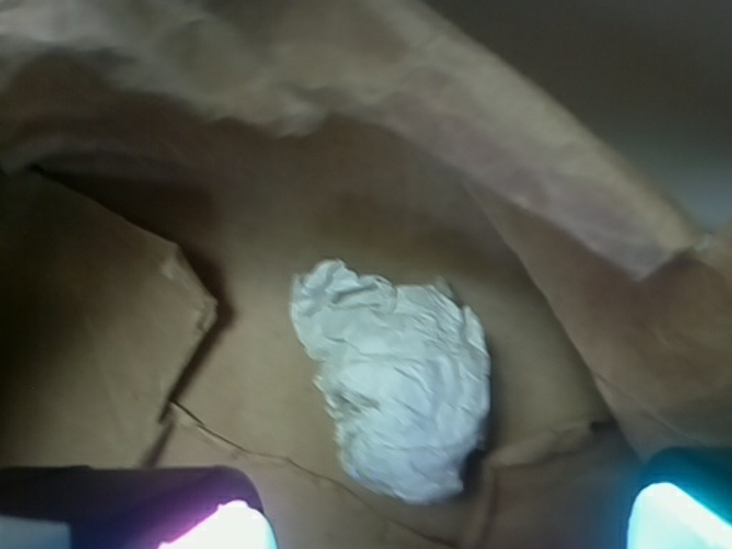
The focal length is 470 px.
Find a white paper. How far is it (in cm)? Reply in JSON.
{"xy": [397, 383], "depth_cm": 10.0}
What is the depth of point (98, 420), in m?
0.155
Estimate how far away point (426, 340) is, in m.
0.105
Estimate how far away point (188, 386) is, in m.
0.152
